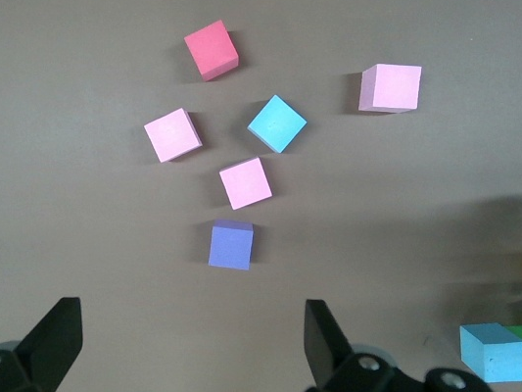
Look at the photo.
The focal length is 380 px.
what's the in-plane offset to the blue block @ (277, 123) from the tool tip's line
Report lengths in cm. Tell me briefly. It needs 9.8 cm to the right and 10.6 cm up.
Range to the blue block @ (277, 123) in cm? Tell me briefly. 54.8 cm.
What is the distance that the fingertips are from the pink cube @ (172, 134) in cm? Tell me briefly. Something like 41.7 cm.
